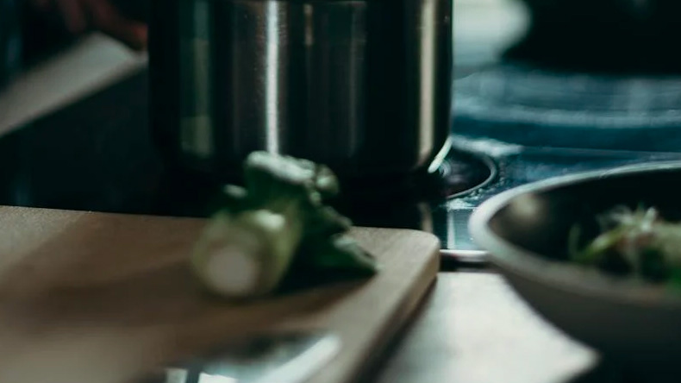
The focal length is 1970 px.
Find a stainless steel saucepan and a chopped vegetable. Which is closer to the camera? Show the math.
Stainless steel saucepan: pixel (303, 61), depth ≈ 100.6 cm
Chopped vegetable: pixel (276, 230), depth ≈ 88.6 cm
Compare the depths: 88.6 < 100.6
Closer: chopped vegetable
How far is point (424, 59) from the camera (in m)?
1.033
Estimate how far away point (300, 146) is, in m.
1.006
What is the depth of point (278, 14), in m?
1.002
